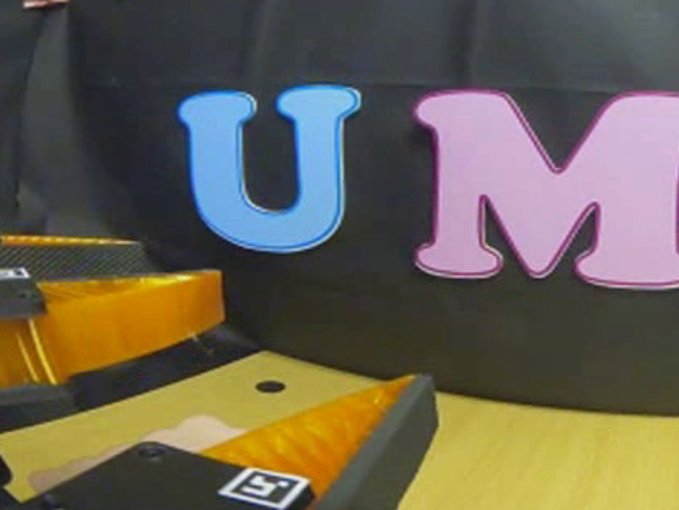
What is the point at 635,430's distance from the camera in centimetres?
60.8

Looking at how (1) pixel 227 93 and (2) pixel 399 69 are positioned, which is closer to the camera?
(2) pixel 399 69

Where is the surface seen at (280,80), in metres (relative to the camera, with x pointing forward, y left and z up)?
(0.721, 0.113, 0.293)

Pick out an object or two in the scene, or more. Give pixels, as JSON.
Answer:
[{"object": "suitcase", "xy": [209, 432]}]

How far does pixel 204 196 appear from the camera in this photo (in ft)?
2.866

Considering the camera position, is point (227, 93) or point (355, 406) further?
point (227, 93)

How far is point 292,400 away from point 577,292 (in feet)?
1.803

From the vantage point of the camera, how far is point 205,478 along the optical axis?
0.088m

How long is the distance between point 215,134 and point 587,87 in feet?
1.992

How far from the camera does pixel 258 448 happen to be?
0.363ft

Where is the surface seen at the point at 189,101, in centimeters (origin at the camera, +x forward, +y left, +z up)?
(83.9, 31.1, 29.6)

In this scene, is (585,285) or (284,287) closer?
(585,285)

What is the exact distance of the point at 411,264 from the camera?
69.5 cm

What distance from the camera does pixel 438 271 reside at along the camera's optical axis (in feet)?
2.208

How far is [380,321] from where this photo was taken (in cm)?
76.2

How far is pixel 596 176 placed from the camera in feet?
1.698

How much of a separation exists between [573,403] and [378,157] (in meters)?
0.498

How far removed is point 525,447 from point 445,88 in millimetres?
583
